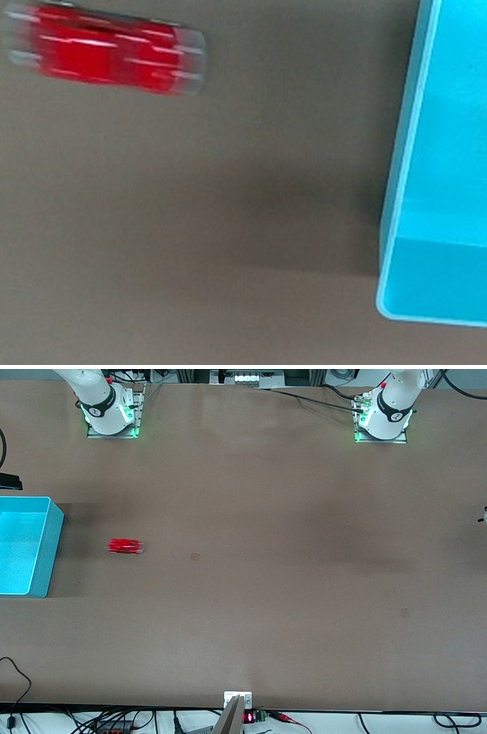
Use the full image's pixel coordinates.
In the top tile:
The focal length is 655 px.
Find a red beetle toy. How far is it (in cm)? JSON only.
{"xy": [105, 47], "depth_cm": 41.6}
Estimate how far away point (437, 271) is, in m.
0.473
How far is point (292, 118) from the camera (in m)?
0.462
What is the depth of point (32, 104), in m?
0.458
